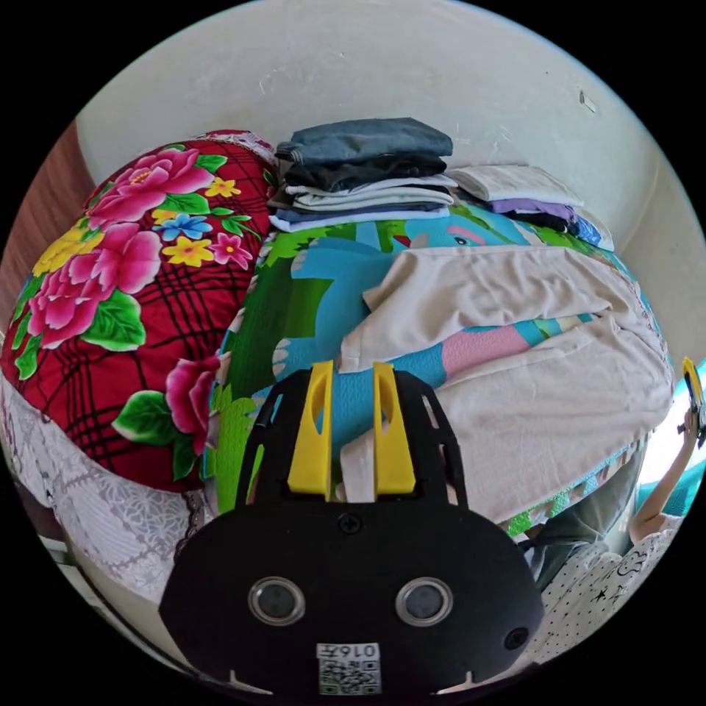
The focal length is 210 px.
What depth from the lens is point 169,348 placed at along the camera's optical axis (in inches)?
7.32

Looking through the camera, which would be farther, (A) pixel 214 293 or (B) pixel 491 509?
(A) pixel 214 293

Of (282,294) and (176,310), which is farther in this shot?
(282,294)

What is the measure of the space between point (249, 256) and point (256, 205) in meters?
0.179

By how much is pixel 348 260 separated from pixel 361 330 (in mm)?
211

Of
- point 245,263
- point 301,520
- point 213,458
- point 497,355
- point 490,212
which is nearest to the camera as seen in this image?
point 301,520

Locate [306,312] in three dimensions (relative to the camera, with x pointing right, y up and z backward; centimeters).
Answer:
(-8.3, 7.9, -33.8)

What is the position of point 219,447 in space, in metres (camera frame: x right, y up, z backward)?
(-0.193, -0.124, -0.240)

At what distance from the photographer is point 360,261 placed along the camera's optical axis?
0.399m

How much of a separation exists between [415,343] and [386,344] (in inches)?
1.77

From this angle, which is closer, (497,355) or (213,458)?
(213,458)

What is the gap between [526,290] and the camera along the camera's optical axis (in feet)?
1.061

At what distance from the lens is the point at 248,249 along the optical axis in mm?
346

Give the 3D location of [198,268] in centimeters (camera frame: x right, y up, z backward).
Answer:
(-24.6, 14.2, -25.1)

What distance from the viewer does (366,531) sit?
1.72 inches

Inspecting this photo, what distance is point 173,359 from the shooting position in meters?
0.186

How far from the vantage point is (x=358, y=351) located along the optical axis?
0.271 meters

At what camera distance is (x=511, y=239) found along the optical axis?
1.450 feet

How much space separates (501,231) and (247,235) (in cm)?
68.2

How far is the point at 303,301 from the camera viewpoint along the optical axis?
0.350 meters

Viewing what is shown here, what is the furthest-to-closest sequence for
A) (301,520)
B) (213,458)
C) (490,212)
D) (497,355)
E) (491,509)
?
(490,212) > (497,355) > (213,458) > (491,509) > (301,520)

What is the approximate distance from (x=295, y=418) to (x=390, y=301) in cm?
23.5

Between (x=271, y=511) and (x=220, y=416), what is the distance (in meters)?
0.275
